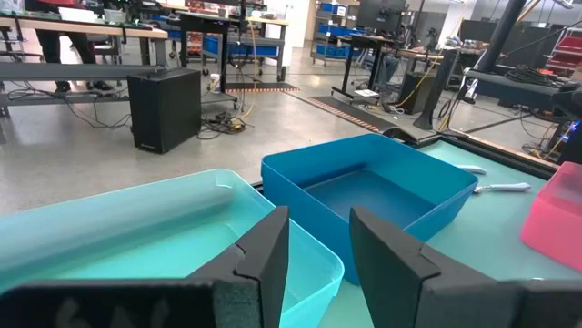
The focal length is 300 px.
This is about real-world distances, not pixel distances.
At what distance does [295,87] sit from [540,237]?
4684 mm

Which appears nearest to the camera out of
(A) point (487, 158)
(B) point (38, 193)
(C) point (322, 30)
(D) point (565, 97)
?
(D) point (565, 97)

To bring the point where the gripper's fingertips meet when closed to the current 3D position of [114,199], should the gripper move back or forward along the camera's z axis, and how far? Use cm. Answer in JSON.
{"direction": "forward", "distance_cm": 18.1}

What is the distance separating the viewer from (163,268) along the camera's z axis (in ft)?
0.941

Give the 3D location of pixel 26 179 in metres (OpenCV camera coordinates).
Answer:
(-1.654, 0.082, 1.804)

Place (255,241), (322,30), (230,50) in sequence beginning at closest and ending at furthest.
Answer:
(255,241)
(230,50)
(322,30)

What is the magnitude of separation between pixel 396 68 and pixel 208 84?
279.9 cm

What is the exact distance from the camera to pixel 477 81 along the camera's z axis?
1.010m

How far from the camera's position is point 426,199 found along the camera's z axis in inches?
18.68

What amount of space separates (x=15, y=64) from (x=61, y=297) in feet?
8.786

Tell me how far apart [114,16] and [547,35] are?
179.84 inches

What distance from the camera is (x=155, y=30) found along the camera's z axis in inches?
89.82

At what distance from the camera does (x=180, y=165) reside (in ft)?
7.220

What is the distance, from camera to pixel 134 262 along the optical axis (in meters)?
0.287

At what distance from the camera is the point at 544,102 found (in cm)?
88.0

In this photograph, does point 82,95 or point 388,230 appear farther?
point 82,95

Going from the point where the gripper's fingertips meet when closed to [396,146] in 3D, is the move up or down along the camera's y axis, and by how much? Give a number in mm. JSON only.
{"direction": "up", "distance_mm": 54}

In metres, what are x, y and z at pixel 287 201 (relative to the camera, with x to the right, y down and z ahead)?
(-0.007, 0.042, 0.356)

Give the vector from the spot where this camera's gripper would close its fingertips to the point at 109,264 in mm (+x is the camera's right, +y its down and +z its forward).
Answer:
(-188, 76, 173)

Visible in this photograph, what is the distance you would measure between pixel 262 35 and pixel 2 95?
11.440ft

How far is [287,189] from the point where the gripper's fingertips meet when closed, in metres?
0.239

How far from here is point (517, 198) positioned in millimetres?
508

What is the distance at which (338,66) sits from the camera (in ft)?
20.310

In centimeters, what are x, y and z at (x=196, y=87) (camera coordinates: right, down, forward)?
(-84.0, -69.2, 255.2)

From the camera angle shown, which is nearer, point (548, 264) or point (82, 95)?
point (548, 264)

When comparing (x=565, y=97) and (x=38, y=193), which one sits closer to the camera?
(x=565, y=97)

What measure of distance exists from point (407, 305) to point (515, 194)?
0.591 metres
